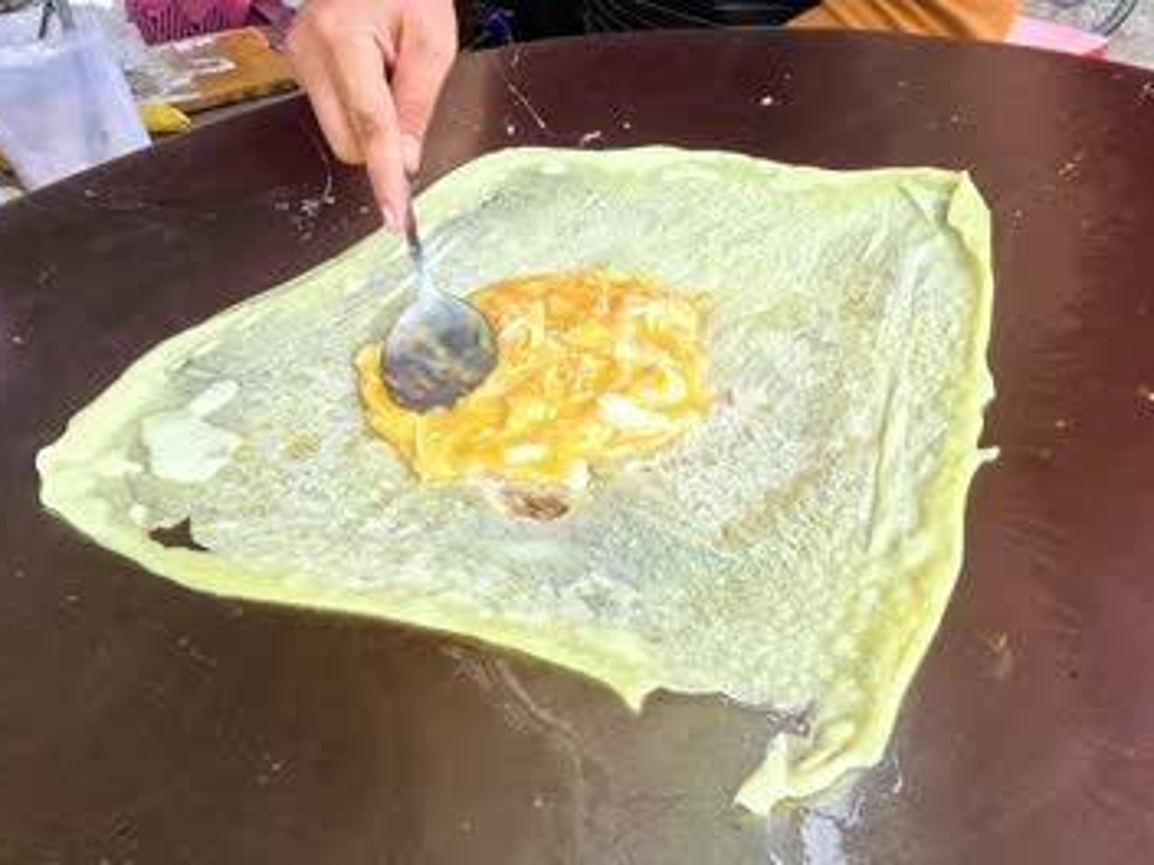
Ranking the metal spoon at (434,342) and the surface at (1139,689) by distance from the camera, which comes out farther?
the metal spoon at (434,342)
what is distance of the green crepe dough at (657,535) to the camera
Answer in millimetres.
774 millimetres
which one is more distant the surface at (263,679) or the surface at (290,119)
the surface at (290,119)
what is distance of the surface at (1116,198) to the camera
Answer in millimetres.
896 millimetres
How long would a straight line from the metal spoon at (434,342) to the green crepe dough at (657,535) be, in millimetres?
156 millimetres
